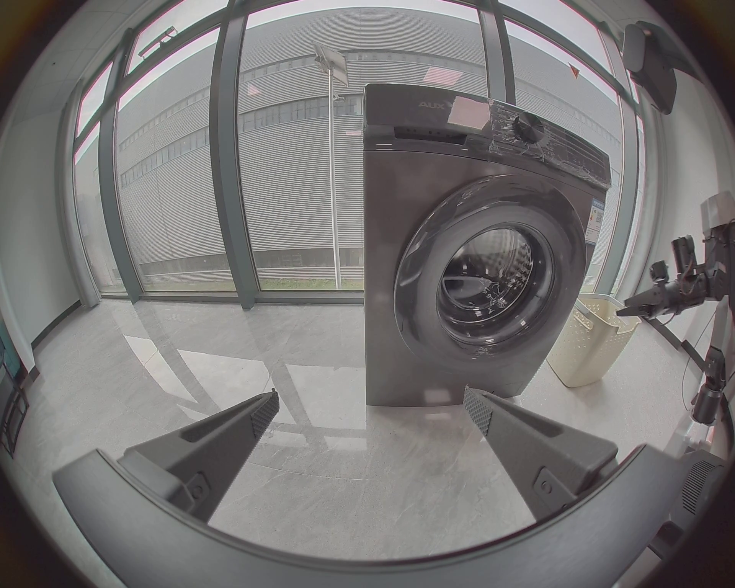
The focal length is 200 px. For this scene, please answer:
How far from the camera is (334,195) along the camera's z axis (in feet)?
3.247

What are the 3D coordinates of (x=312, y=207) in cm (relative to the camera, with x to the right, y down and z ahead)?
(-30.1, -46.9, 102.2)

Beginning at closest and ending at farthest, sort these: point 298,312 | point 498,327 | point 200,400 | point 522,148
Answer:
point 522,148, point 498,327, point 200,400, point 298,312

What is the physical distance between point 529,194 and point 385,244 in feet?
0.989

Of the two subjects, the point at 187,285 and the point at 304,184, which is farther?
the point at 187,285

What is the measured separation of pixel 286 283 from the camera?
1253 mm

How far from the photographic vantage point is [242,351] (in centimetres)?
83.1

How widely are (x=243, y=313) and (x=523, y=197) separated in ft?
4.583

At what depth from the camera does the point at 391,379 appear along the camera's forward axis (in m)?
0.533

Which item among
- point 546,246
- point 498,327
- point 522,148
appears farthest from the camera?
point 498,327

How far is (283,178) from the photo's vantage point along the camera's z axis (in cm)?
94.3

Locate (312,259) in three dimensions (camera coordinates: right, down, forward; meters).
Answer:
(-0.330, -0.200, 1.168)

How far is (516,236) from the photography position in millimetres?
341

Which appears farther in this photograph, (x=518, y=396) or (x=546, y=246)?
(x=518, y=396)

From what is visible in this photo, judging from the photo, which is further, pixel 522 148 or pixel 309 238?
pixel 309 238

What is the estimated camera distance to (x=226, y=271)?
3.908ft

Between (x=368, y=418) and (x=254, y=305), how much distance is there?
1037 millimetres

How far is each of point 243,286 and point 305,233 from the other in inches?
19.89

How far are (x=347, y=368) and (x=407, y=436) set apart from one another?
356 millimetres

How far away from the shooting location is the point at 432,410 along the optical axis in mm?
600

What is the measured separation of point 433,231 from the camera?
0.336 metres

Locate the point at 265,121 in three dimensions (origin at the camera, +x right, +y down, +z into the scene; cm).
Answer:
(-55.1, -91.8, 78.3)

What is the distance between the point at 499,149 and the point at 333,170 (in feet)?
2.884
